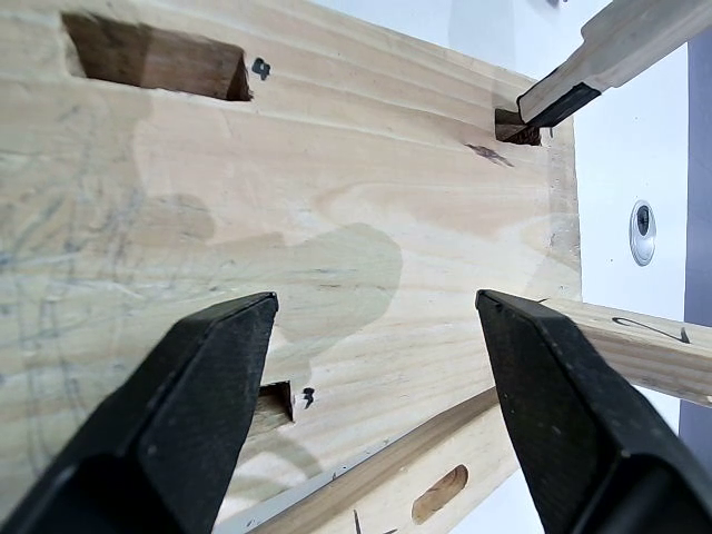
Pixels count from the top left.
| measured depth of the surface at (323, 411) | 5 inches |
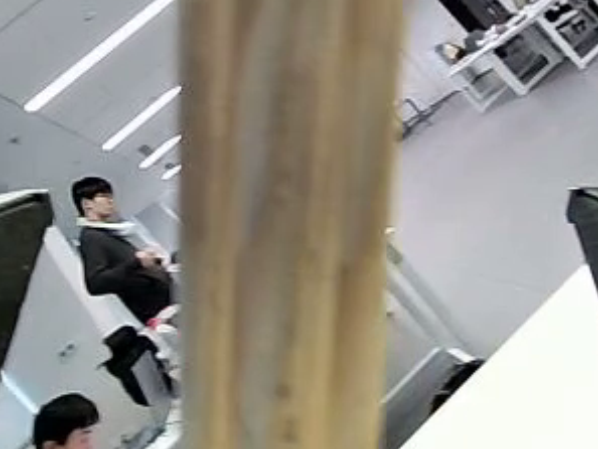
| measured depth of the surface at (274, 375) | 4 inches |
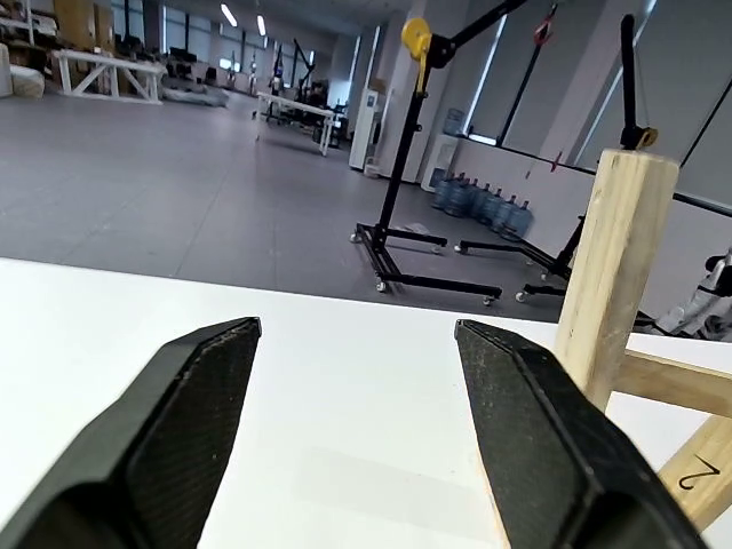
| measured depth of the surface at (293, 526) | 8 inches |
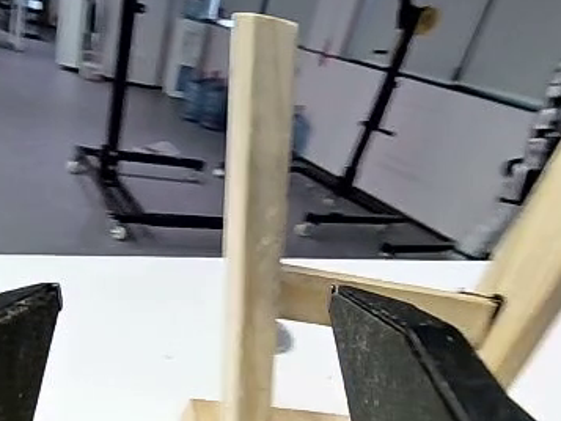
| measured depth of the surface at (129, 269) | 17 inches |
